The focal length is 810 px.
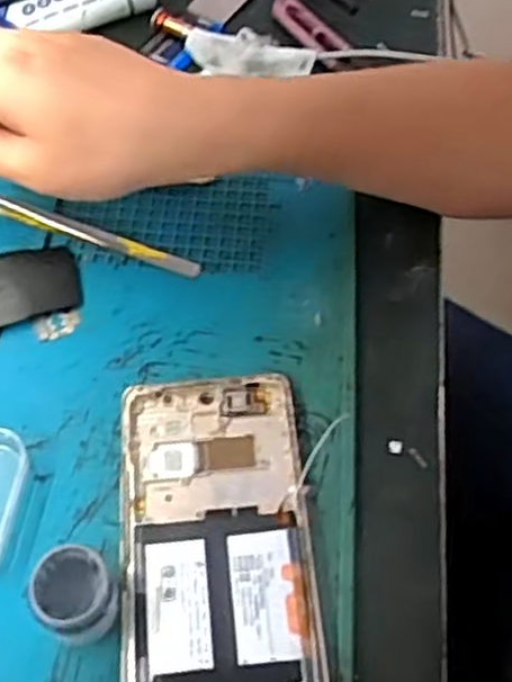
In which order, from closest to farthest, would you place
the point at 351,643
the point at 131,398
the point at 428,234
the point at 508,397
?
the point at 351,643, the point at 131,398, the point at 428,234, the point at 508,397

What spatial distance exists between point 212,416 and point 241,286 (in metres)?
0.074

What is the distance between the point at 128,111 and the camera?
0.327 m

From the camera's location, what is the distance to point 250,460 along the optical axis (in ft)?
1.179

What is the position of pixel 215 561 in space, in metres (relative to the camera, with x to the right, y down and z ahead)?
(-0.016, 0.085, 0.332)

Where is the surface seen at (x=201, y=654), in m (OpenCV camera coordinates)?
(-0.020, 0.114, 0.315)

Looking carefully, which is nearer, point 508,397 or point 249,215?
point 249,215

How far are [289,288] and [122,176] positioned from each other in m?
0.110

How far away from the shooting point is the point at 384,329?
39.7 centimetres

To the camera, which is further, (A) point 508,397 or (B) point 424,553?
(A) point 508,397

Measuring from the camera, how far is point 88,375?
383mm

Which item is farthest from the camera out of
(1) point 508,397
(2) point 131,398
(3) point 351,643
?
(1) point 508,397

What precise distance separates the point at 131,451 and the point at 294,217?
15.3 centimetres

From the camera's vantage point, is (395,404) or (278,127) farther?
(395,404)

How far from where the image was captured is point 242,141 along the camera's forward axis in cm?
33.8

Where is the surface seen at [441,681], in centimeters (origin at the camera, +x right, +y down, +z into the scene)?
(7.0, 12.7, 32.3)

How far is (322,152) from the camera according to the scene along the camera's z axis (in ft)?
1.168

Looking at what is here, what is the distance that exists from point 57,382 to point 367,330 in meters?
0.148

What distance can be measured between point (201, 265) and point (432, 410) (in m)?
0.134

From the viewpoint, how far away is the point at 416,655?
1.074 ft

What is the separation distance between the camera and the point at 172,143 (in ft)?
1.093

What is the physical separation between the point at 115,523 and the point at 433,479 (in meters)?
0.136

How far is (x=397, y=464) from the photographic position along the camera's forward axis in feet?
1.192
